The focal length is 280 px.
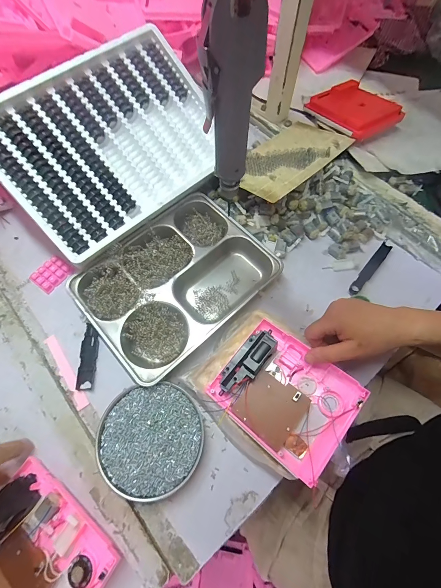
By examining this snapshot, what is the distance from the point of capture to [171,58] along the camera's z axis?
0.480 m

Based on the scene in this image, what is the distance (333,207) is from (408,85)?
0.451 metres

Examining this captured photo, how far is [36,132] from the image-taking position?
0.420m

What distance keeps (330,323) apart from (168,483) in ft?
0.913

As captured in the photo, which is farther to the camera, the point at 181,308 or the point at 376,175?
the point at 376,175

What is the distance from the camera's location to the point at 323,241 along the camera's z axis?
506 mm

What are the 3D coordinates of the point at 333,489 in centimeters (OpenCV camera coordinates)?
(16.6, 28.6, 41.1)

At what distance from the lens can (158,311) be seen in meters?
0.425

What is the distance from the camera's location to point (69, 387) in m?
0.406

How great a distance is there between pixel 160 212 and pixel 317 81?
61.3 centimetres

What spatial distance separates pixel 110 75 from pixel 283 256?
1.338 feet

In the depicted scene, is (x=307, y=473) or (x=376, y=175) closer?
(x=307, y=473)

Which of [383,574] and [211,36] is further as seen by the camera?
[383,574]

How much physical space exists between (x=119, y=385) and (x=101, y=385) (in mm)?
26

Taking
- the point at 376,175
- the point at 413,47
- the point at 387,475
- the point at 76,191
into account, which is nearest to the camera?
the point at 387,475

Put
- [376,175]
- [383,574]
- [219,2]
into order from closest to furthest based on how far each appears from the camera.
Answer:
1. [219,2]
2. [383,574]
3. [376,175]

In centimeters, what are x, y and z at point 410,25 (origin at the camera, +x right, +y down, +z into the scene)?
(46.1, -65.2, 68.2)

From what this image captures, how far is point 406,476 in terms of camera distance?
37.1 centimetres

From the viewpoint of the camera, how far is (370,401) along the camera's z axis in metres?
0.451

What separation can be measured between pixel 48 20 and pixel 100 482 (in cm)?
70.3

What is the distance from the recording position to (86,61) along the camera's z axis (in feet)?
1.447

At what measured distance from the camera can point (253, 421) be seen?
354mm

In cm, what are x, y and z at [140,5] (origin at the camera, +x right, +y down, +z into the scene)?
(-16.9, -61.3, 59.7)
